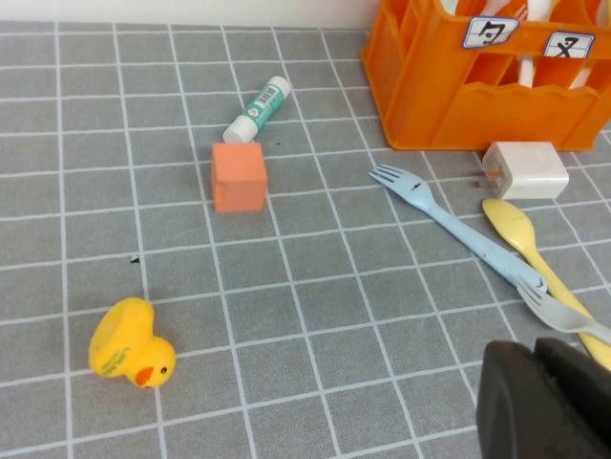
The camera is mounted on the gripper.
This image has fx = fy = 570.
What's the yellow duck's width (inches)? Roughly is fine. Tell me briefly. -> About 2 inches.
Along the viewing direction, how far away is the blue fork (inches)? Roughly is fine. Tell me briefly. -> Roughly 18 inches.
